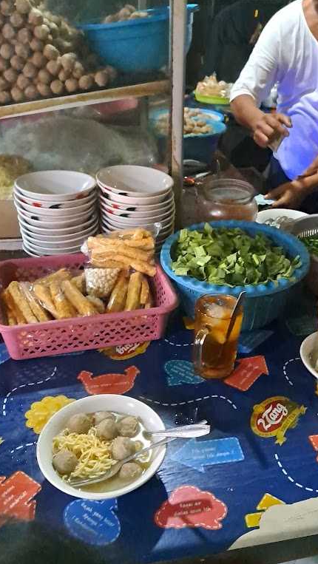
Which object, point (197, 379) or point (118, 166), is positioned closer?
point (197, 379)

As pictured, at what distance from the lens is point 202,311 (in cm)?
110

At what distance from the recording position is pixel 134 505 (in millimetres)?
821

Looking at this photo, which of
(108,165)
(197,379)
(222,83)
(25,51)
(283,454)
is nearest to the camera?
(283,454)

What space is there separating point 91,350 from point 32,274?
1.04 ft

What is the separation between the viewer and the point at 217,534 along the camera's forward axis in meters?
0.78

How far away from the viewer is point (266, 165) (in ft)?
10.3

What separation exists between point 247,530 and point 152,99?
3.96ft

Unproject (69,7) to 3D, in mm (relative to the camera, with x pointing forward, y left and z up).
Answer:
(1312, 249, 760)

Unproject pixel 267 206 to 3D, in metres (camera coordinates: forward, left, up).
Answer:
(2.06, -0.48, 0.33)

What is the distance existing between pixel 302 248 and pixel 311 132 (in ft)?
4.41

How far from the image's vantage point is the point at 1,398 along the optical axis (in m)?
1.04

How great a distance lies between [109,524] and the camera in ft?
2.58

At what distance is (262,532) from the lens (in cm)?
78

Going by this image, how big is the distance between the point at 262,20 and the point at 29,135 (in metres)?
2.94

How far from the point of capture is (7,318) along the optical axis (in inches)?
45.6

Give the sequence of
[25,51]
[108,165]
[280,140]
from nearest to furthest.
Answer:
1. [25,51]
2. [108,165]
3. [280,140]

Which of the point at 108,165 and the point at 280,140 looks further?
the point at 280,140

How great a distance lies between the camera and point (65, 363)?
1.14 meters

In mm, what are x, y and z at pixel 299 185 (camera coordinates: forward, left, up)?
(2263, -681, 467)

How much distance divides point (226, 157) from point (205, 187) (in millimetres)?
1829

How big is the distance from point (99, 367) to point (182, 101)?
0.85 metres

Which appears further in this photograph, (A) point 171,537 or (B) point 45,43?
(B) point 45,43
